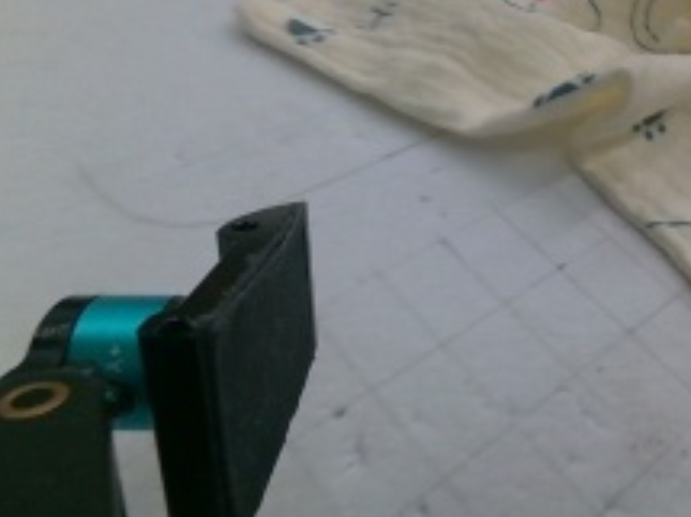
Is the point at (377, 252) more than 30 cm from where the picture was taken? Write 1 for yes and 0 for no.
0
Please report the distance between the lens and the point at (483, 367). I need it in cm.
15.4 cm
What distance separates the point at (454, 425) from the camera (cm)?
14.5 cm
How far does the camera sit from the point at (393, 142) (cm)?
20.1 cm
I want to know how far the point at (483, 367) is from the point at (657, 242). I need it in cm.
6.6 cm
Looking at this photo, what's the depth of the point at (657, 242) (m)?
0.180 m
